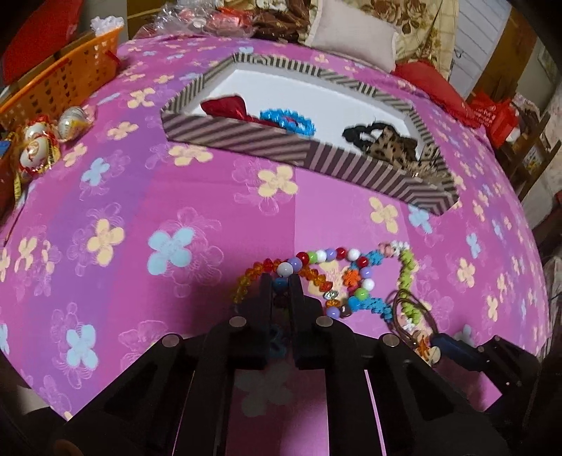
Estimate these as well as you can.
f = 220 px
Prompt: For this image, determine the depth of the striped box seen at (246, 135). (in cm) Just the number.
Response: 17

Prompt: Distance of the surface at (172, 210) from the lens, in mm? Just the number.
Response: 156

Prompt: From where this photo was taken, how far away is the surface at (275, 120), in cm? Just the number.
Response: 20

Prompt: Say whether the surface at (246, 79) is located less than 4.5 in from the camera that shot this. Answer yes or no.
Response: no

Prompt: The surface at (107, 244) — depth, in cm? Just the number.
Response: 13

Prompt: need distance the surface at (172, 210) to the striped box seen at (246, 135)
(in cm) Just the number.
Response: 9

